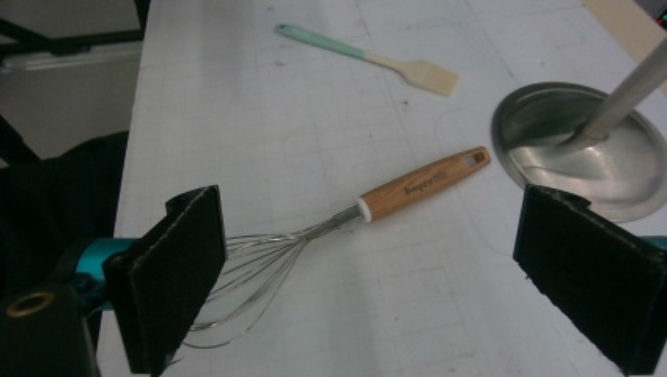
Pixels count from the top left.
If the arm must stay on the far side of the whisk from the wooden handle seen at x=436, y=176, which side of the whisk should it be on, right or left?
left
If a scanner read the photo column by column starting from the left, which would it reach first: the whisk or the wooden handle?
the whisk
